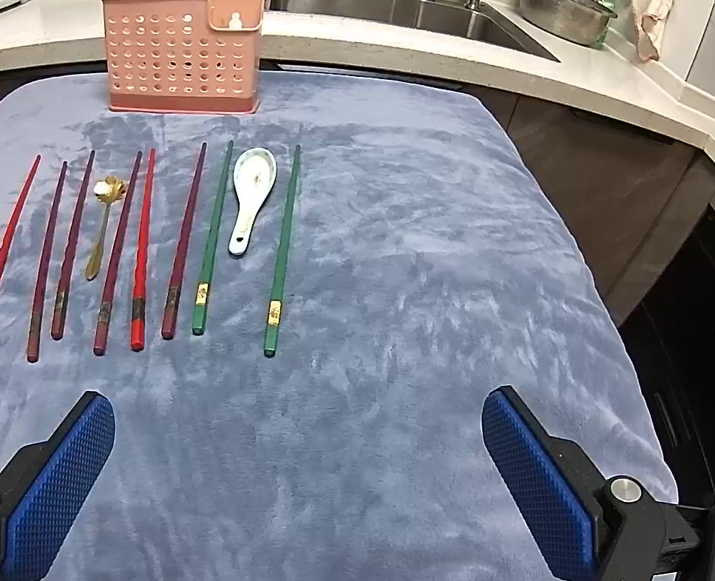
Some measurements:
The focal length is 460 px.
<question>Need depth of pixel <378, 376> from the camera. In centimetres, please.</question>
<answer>28.5 cm</answer>
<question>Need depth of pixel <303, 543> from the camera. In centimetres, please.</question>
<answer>21.1 cm</answer>
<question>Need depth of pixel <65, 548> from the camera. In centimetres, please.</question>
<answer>17.6 cm</answer>
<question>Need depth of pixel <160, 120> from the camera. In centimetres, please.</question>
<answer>45.5 cm</answer>
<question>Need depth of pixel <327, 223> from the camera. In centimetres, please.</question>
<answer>36.9 cm</answer>
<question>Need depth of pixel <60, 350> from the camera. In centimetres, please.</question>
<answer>25.3 cm</answer>
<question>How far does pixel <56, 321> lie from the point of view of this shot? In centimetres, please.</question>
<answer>26.1 cm</answer>
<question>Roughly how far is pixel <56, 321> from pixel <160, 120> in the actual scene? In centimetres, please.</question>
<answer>28.9 cm</answer>
